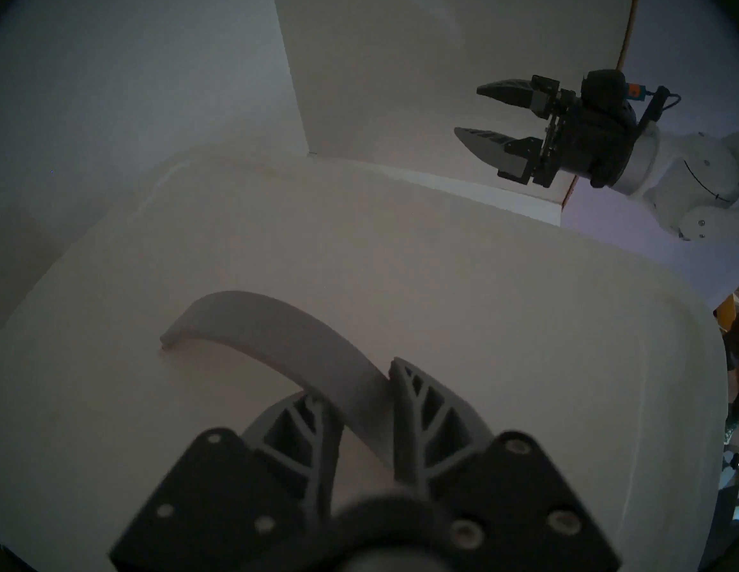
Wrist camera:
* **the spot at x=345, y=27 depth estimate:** 440mm
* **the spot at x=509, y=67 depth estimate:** 401mm
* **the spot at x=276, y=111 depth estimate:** 541mm
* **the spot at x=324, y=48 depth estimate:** 481mm
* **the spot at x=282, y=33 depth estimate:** 479mm
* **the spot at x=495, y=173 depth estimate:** 545mm
